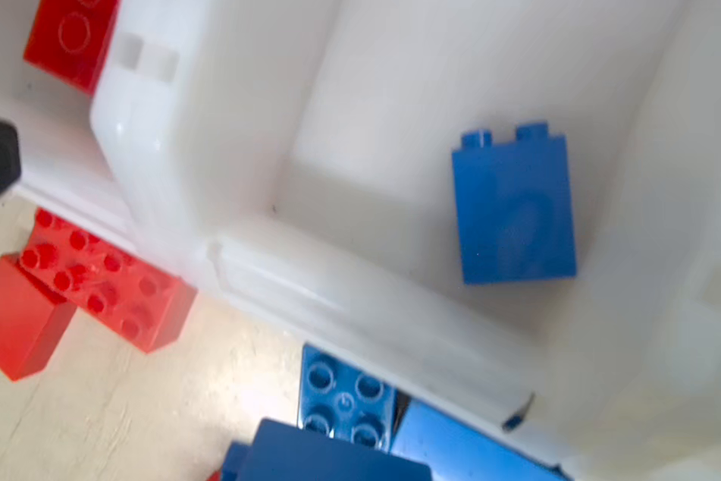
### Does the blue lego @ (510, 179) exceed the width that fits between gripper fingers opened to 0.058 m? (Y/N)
N.

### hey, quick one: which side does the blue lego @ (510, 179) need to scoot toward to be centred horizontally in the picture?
Left.

